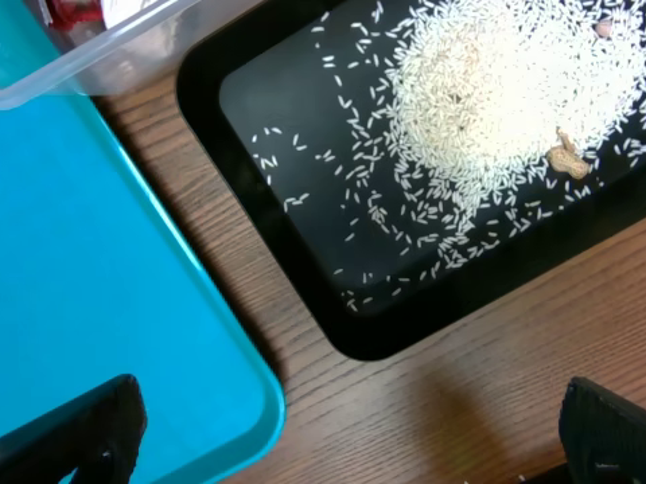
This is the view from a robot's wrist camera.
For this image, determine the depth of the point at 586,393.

8.2 centimeters

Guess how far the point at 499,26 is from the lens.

23.1 centimeters

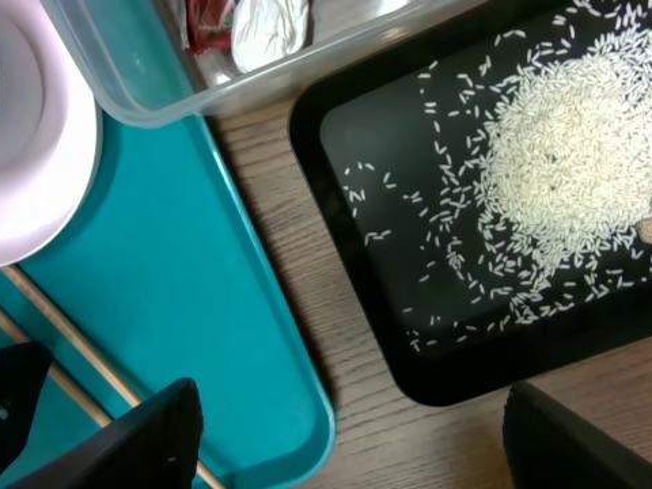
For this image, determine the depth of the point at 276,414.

29.8 centimeters

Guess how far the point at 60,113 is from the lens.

26.5 centimeters

